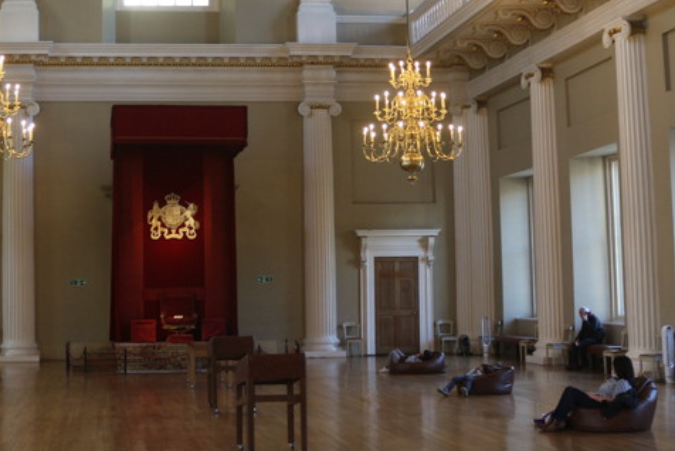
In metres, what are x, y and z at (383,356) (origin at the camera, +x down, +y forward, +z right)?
(2.51, 21.32, 0.85)

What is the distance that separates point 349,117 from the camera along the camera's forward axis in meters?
21.7

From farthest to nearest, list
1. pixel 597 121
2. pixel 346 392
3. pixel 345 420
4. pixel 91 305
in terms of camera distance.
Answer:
1. pixel 91 305
2. pixel 597 121
3. pixel 346 392
4. pixel 345 420

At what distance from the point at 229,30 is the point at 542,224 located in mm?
7340

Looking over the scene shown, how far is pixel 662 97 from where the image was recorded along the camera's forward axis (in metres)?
15.2

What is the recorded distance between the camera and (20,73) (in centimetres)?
1988

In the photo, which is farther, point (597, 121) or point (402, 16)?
point (402, 16)

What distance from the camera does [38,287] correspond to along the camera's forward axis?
2021cm

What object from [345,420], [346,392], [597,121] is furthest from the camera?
[597,121]

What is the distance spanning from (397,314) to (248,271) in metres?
3.06

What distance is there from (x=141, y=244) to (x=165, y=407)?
596 centimetres

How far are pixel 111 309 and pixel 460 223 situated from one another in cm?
712

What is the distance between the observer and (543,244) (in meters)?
18.4

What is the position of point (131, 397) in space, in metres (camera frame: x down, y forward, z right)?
(2.16, 13.52, -2.59)

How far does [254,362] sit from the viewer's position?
8.76m

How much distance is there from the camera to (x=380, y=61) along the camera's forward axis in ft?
70.6

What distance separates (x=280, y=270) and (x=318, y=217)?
4.28ft

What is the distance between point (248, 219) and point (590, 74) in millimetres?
7214

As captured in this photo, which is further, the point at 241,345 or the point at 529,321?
the point at 529,321

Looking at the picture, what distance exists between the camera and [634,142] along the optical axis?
1562 centimetres

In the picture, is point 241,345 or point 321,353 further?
point 321,353

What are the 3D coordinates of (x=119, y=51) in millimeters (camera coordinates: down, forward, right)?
(-3350, 20405, -4191)

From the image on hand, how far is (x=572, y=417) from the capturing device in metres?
10.4
